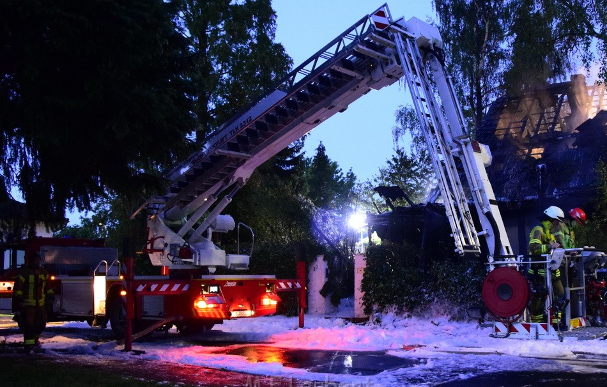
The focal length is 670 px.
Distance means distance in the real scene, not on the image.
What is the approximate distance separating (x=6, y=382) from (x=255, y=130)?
641 cm

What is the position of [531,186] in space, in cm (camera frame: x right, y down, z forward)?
(648, -21, 1894)

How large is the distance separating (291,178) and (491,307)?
25174 millimetres

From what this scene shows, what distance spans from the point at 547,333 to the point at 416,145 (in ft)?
75.3

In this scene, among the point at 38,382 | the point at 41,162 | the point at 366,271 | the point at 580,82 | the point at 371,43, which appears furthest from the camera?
the point at 580,82

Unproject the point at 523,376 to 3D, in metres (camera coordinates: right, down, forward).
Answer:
(2.70, 2.25, 8.18)

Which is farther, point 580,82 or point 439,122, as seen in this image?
point 580,82

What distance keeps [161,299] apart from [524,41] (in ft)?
45.9

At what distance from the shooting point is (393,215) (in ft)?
62.7

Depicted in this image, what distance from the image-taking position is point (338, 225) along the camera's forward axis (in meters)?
20.6

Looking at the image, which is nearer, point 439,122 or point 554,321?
point 554,321

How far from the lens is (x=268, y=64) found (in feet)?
83.1

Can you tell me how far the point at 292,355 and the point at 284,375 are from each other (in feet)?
6.37

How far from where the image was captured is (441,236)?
18254mm

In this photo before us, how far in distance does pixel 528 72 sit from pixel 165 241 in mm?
14443

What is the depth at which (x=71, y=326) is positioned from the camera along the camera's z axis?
16.6 meters

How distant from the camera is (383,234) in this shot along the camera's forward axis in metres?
20.2

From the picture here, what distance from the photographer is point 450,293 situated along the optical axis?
47.3 ft

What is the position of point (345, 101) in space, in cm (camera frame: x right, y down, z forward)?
(76, -164, 1188)

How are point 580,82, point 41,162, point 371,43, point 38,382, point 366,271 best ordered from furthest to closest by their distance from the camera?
point 580,82
point 366,271
point 371,43
point 41,162
point 38,382

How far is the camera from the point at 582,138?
19745mm

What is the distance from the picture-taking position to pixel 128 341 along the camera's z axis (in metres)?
11.1

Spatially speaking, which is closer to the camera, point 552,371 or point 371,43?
point 552,371
